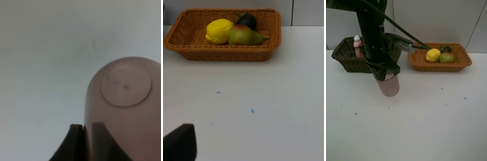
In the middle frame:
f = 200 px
Relative to my fingers, the orange basket @ (223, 55) is on my left.
